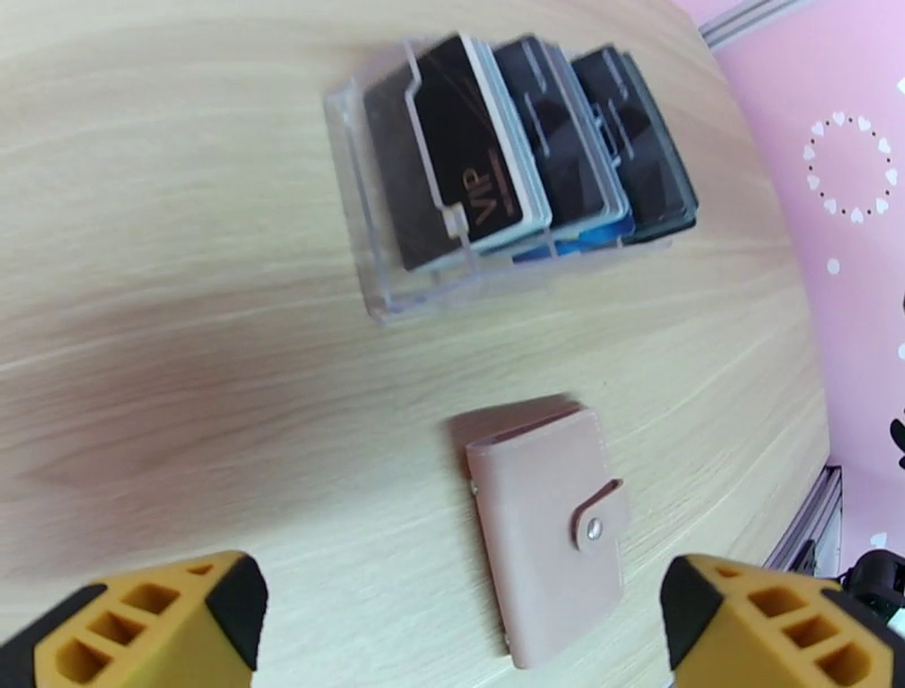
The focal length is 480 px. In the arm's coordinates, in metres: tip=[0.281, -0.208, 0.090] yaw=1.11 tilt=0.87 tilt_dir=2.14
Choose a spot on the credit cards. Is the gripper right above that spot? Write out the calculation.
Credit cards: pixel (464, 158)
Where the gripper would land: (340, 533)
Error right in the picture ≈ 0.021 m
Error up in the picture ≈ 0.129 m
Picture right, in the arm's axes = (cos(yaw), sin(yaw)) = (cos(1.11), sin(1.11)) = (0.445, 0.896)
Picture up, in the arm's axes = (-sin(yaw), cos(yaw)) = (-0.896, 0.445)
Move = error right × picture right + error up × picture up = 0.021 × (0.445, 0.896) + 0.129 × (-0.896, 0.445) = (-0.106, 0.076) m
New position = tip + move = (0.281, -0.208) + (-0.106, 0.076) = (0.175, -0.132) m
Length of the move = √((-0.106)² + 0.076²) = 0.130 m
Lined up (within 0.02 m)? 0.130 ≥ 0.02, so no
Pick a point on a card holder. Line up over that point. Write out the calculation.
Card holder: pixel (549, 533)
Where the gripper would land: (340, 533)
Error right in the picture ≈ 0.082 m
Error up in the picture ≈ -0.004 m
Picture right, in the arm's axes = (cos(yaw), sin(yaw)) = (cos(1.11), sin(1.11)) = (0.445, 0.896)
Picture up, in the arm's axes = (-sin(yaw), cos(yaw)) = (-0.896, 0.445)
Move = error right × picture right + error up × picture up = 0.082 × (0.445, 0.896) + (-0.004) × (-0.896, 0.445) = (0.040, 0.072) m
New position = tip + move = (0.281, -0.208) + (0.040, 0.072) = (0.321, -0.136) m
Length of the move = √(0.040² + 0.072²) = 0.082 m
Already lined up (within 0.02 m)? 0.082 ≥ 0.02, so no
